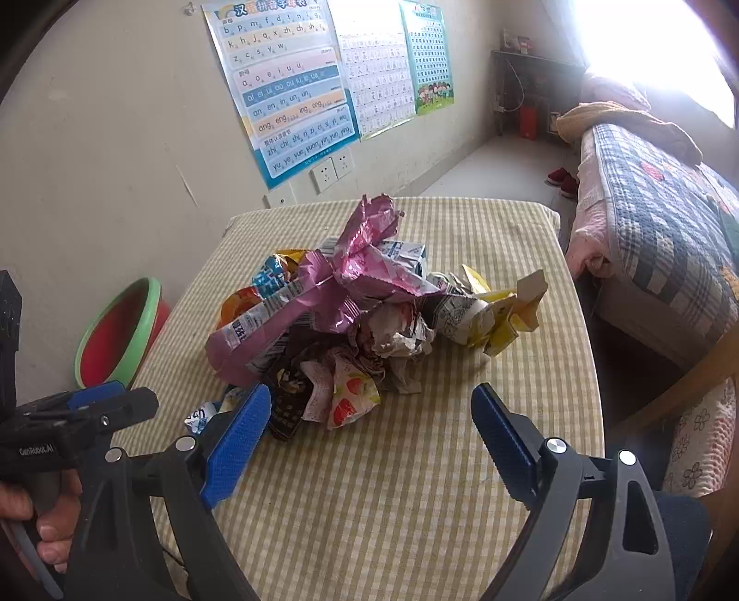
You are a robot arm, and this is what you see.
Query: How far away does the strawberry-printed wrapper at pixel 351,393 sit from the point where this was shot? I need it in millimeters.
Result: 206 mm
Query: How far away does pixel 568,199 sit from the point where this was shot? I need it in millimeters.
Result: 1087 mm
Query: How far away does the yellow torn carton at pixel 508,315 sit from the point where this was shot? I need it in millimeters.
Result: 180 mm
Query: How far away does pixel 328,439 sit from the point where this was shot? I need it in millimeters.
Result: 216 mm
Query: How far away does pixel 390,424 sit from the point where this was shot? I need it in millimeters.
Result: 217 mm
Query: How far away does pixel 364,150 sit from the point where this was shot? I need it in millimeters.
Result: 903 mm
